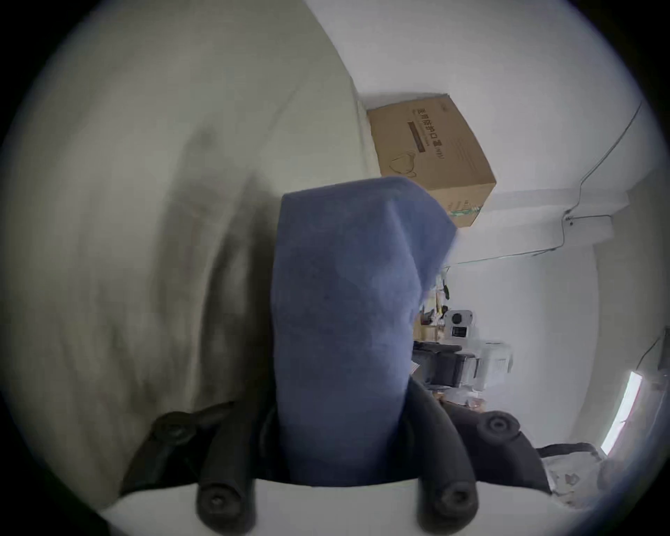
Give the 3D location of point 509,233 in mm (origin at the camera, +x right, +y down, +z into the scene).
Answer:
(2764, -562, 2330)

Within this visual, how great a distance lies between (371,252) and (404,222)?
0.056 ft

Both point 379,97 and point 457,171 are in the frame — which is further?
point 379,97

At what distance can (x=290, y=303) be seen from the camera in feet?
0.204

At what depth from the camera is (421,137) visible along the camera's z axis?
73.9 cm

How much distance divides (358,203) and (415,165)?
2.841 ft

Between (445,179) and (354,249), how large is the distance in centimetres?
84.6

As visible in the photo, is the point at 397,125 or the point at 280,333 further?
the point at 397,125

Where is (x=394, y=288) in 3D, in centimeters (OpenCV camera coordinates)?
(1.9, 0.6, 6.1)

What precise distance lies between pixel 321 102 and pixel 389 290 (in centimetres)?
23.9

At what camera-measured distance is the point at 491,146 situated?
987 millimetres

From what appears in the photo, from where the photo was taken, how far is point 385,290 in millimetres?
60

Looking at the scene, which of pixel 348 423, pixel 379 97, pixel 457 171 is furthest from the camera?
pixel 379 97

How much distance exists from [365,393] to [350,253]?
46 millimetres

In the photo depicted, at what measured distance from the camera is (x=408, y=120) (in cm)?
77.5

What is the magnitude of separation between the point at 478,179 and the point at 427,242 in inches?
33.93

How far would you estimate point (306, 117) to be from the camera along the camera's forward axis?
141 mm

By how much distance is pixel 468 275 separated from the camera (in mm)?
2827

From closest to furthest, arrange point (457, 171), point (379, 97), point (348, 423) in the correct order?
1. point (348, 423)
2. point (457, 171)
3. point (379, 97)

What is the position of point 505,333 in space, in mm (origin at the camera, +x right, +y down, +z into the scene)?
(2839, 1081, 2390)

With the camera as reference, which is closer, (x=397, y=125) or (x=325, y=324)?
(x=325, y=324)

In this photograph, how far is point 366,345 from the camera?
5.8 centimetres

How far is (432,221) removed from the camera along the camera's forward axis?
6.6cm
